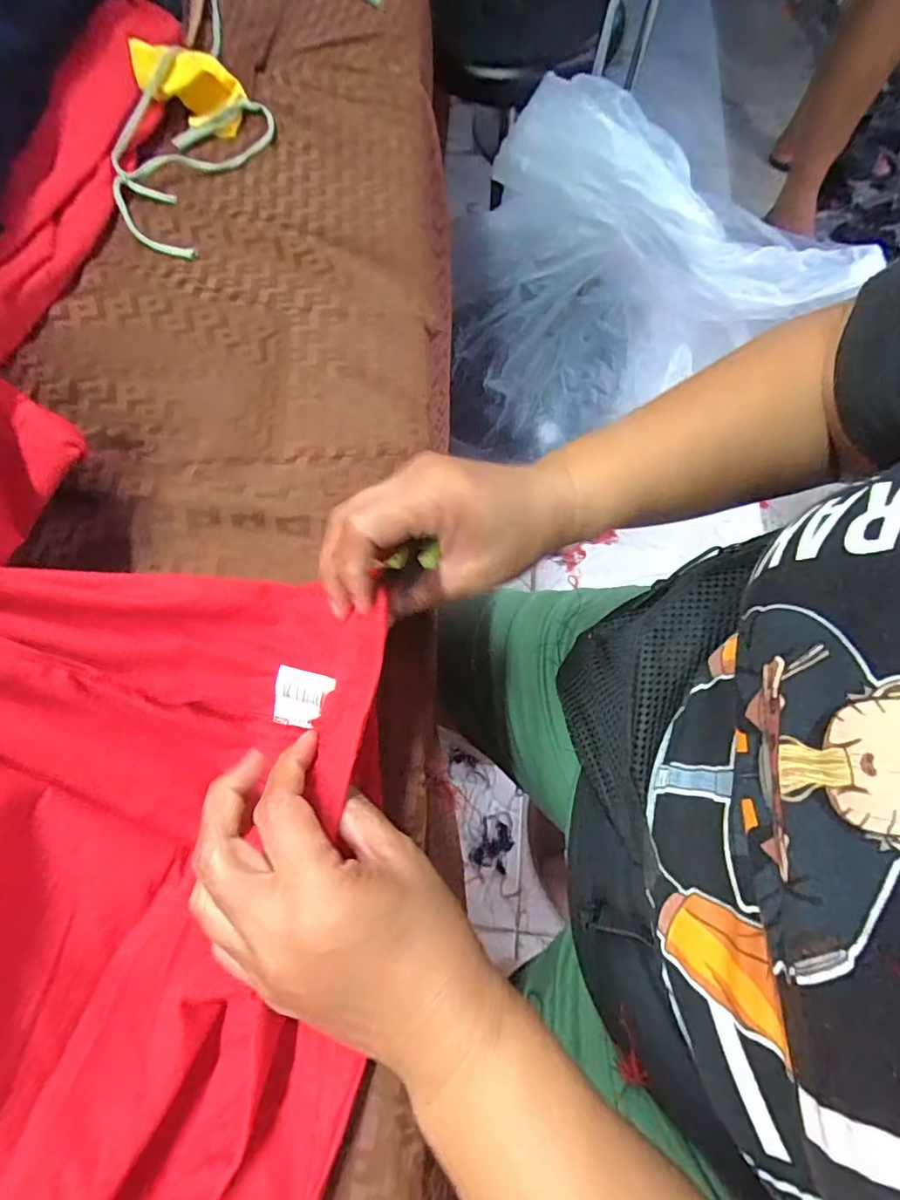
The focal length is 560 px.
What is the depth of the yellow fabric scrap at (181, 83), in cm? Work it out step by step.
Endpoints: (128, 39), (241, 119)
Physical size ~ 11.5 cm
Apparent size = sqrt((241 - 128)**2 + (119 - 39)**2) = 138 px
Distance = focal length * physical size / apparent size = 560 * 11.5 / 138 = 46.7 cm
